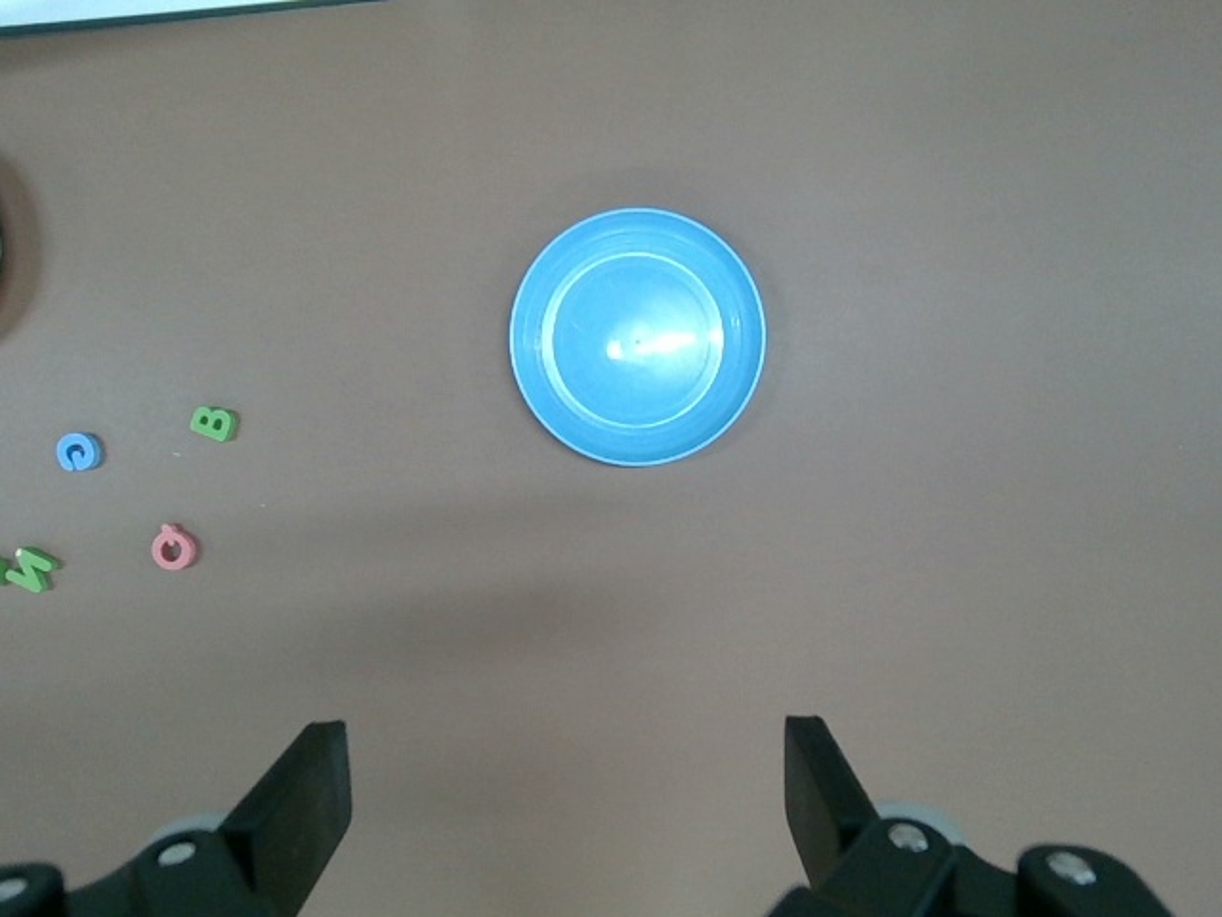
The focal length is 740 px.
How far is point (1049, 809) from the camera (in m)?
0.618
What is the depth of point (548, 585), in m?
0.612
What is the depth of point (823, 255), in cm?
58.8
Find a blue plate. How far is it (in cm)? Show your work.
Position in the image: (638, 314)
Endpoints: (637, 209), (637, 465)
Apparent size = 465 - 209 = 256 px
Actual size ≈ 19.7 cm
Depth = focal length · actual size / apparent size = 740 · 19.7 / 256 = 56.9 cm
